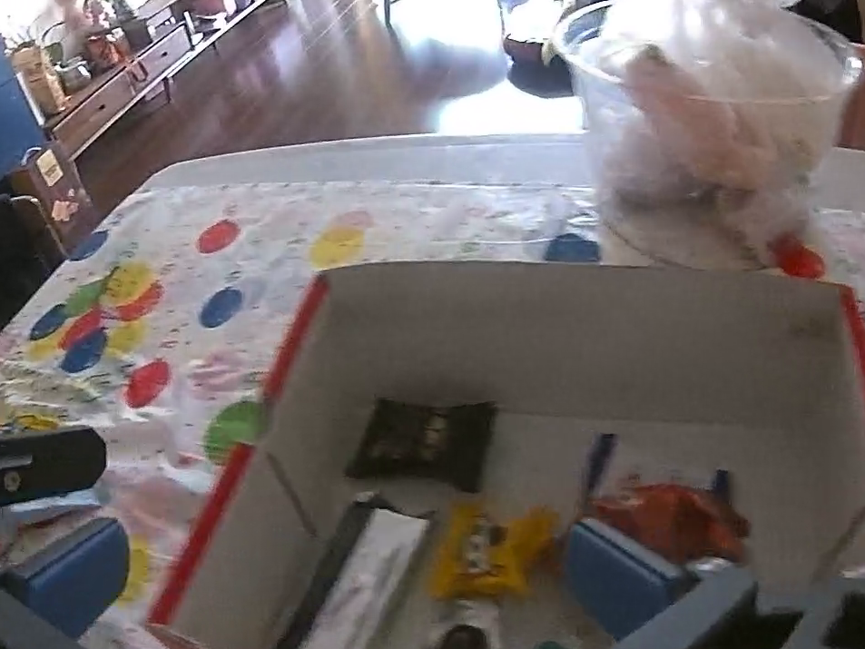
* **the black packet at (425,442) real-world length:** 7 cm
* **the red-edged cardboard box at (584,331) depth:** 33 cm
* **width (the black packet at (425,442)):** 4 cm
